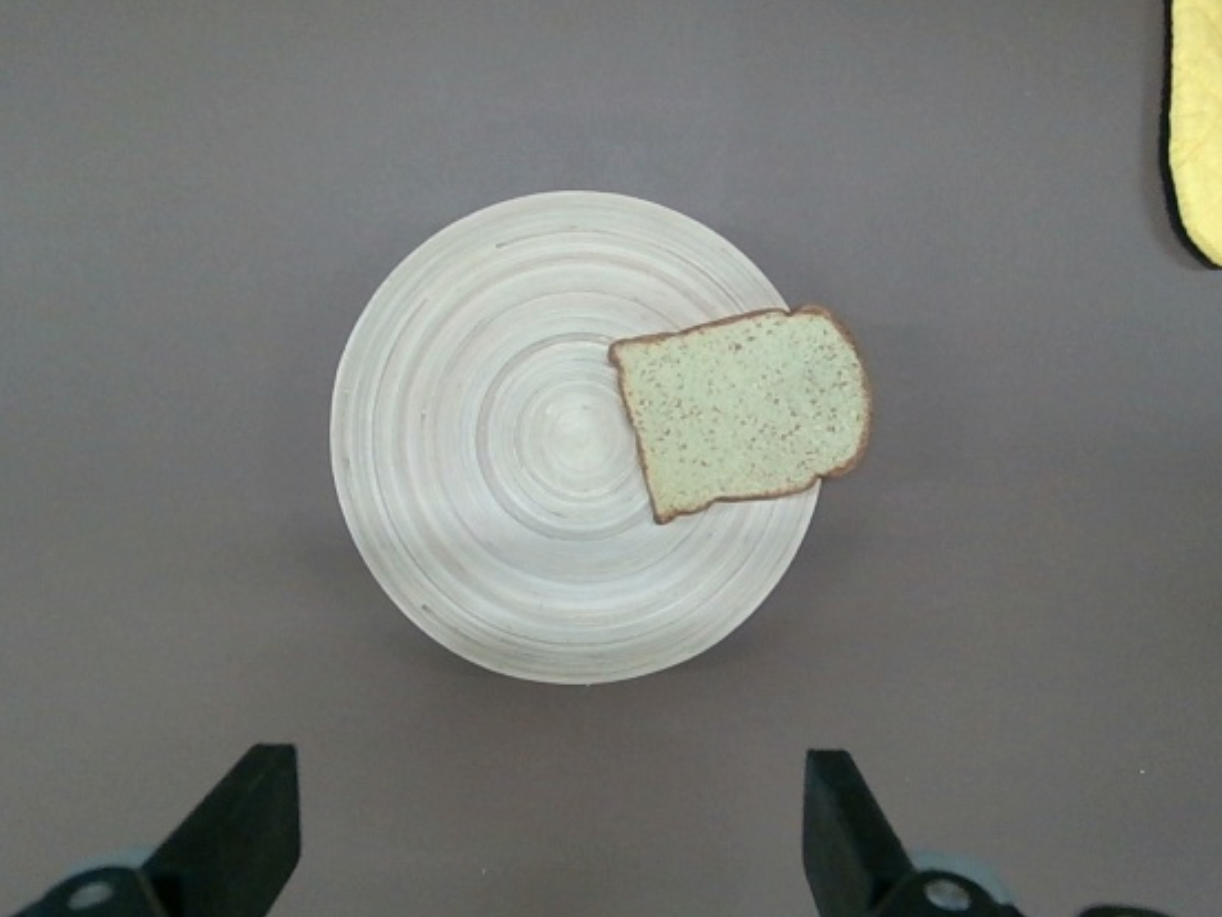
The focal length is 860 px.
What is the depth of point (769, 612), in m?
0.568
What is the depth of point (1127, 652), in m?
0.571
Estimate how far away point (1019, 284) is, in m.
0.544
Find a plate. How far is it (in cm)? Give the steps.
Location: (539, 441)
Edge pixels: (525, 199), (607, 681)
Apparent span = sqrt((607 - 525)^2 + (681 - 199)^2) = 489 px
True span: about 29.9 cm
Depth = focal length * true span / apparent span = 860 * 29.9 / 489 = 52.6 cm
